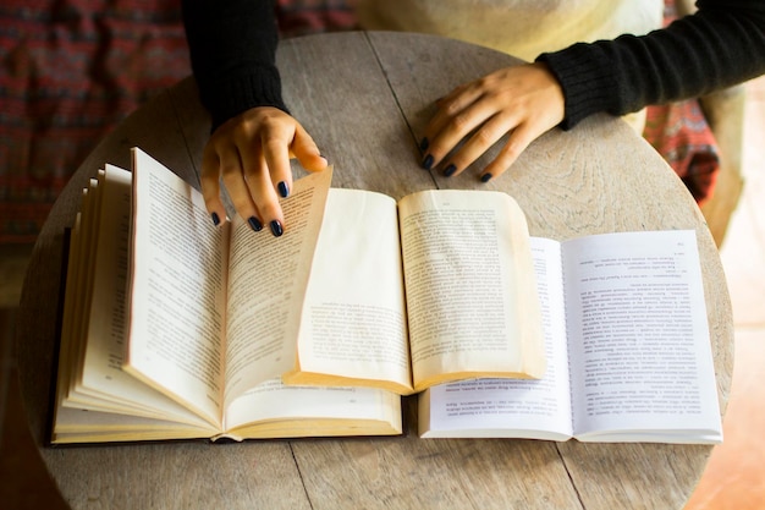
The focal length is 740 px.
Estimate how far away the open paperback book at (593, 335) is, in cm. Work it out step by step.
Edge pixels: (419, 396), (718, 396)
Physical span ≈ 30.5 cm
Apparent span = 718 - 419 = 299 px
Distance from the camera = focal length * physical span / apparent span = 740 * 30.5 / 299 = 75.5 cm
